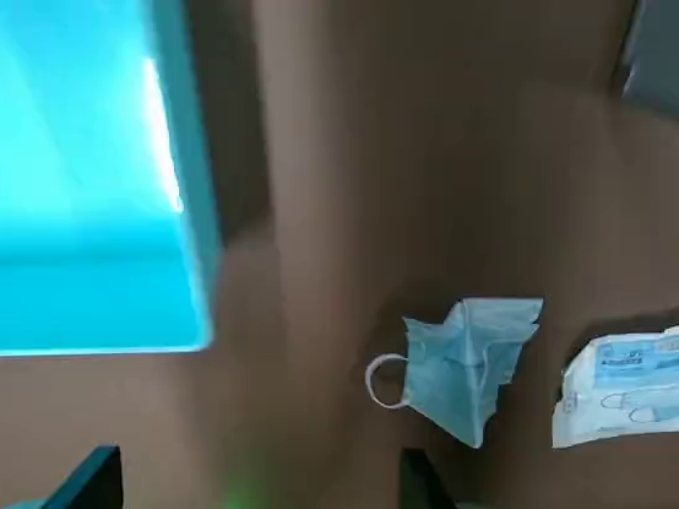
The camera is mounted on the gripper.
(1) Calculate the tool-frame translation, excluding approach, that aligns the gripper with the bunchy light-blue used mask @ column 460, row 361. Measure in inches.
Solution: right 5.4 inches, down 0.9 inches
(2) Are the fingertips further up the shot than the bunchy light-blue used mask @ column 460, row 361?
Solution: no
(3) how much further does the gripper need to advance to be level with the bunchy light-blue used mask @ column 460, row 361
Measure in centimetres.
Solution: 21.1 centimetres
